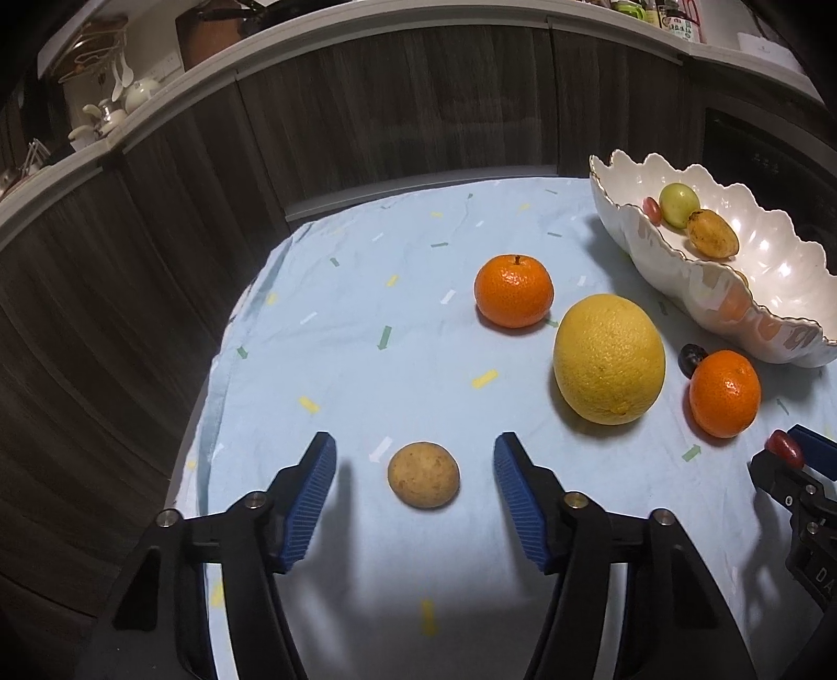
If the small brown round fruit near column 424, row 475 and the yellow grapefruit exchange spots in this image, where does the yellow grapefruit sit relative to the small brown round fruit near column 424, row 475, right or left?
(1) left (2) right
1

Starting your eye at the yellow grapefruit in the image and moving it to the small brown round fruit near column 424, row 475, does your gaze move right or left?
(1) right (2) left
2

